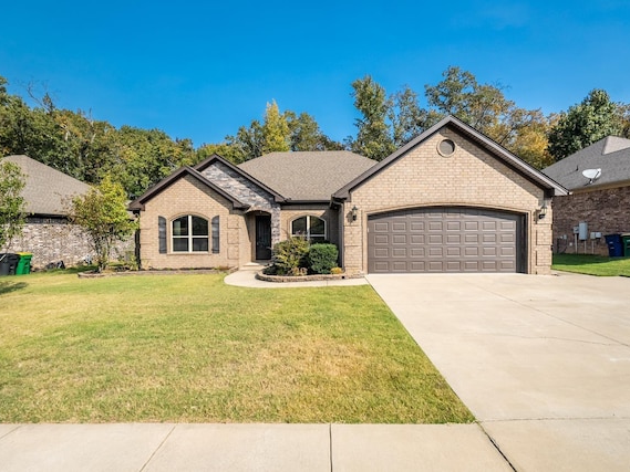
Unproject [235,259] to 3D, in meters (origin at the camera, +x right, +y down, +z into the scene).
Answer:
(-3.65, 1.06, 14.79)

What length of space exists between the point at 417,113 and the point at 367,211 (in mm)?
27228

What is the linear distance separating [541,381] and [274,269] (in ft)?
31.5

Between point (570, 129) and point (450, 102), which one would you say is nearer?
point (570, 129)

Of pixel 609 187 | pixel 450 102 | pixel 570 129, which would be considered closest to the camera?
pixel 609 187

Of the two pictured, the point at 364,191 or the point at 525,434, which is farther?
the point at 364,191

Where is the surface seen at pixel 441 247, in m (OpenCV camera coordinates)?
(4.89, 0.43, 12.46)

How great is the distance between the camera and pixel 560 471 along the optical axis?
2.29 meters

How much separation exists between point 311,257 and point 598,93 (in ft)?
108

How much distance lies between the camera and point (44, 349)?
16.2 feet

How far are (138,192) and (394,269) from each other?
2257 cm

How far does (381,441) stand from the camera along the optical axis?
2.64 m

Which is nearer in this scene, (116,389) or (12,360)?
(116,389)

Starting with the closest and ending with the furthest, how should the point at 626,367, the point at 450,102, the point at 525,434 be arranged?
the point at 525,434 → the point at 626,367 → the point at 450,102

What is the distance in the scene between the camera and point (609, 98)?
28.1 m

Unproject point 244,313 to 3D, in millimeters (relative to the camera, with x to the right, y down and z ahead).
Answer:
(-1501, 1640, 6846)

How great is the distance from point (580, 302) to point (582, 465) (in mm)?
6544

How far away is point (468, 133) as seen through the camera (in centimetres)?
1189

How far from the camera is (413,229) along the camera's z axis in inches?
492

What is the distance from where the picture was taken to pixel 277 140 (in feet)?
109

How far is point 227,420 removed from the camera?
297 cm

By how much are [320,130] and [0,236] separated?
3447 cm

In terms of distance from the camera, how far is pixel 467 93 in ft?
112
